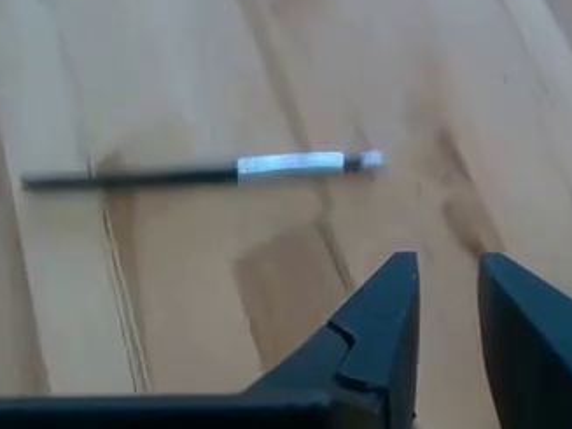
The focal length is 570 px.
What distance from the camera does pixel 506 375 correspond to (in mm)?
84

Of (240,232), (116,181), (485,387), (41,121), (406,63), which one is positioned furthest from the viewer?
(41,121)

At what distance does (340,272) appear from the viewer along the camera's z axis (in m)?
0.181

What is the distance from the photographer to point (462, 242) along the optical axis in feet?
0.533

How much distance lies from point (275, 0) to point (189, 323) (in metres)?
0.119

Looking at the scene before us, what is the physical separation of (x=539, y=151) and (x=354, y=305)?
0.102 m

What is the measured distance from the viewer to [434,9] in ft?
0.581

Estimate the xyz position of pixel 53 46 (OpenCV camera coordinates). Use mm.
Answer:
(-98, -73, 264)

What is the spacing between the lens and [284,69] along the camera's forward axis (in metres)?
0.203

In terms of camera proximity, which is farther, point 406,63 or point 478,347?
point 406,63

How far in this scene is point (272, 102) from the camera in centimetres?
20.3

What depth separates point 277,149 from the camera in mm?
199

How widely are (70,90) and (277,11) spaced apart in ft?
0.323

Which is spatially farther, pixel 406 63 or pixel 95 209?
pixel 95 209

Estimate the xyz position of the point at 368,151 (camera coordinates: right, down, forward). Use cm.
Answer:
(2.7, -2.0, 18.2)

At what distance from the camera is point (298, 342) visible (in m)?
0.185

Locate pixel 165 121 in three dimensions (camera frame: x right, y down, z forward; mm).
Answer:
(-44, -35, 226)

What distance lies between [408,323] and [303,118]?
129mm

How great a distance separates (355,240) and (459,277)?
35 mm

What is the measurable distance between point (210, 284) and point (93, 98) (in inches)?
3.83

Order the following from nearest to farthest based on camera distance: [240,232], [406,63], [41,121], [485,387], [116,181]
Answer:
[485,387] < [406,63] < [240,232] < [116,181] < [41,121]

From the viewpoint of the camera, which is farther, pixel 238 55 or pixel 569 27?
pixel 238 55

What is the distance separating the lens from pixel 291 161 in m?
0.195
